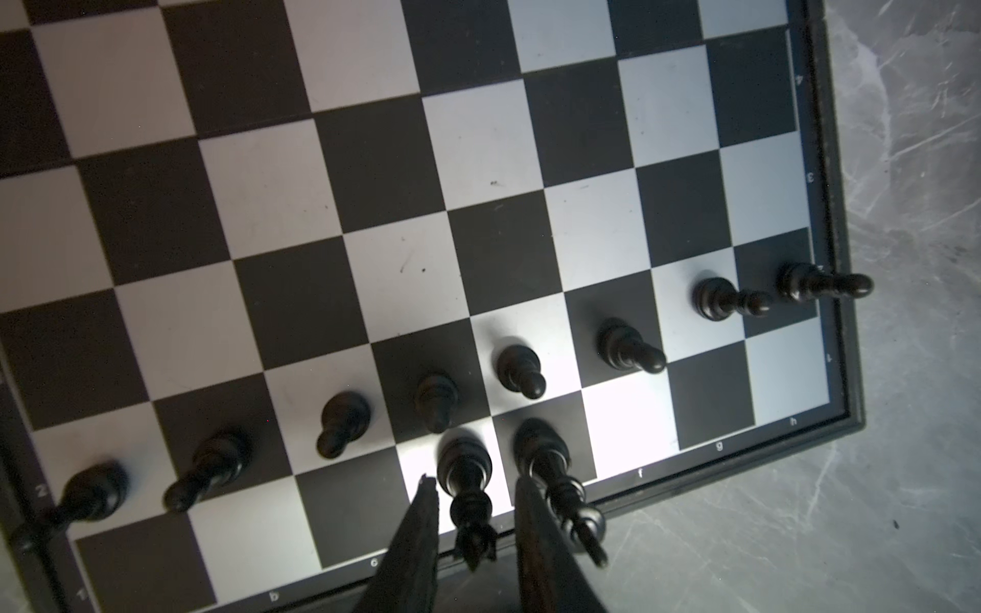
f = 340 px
(1) What's the spacing between the jaw tips and the board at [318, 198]?
Solution: 9.9 cm
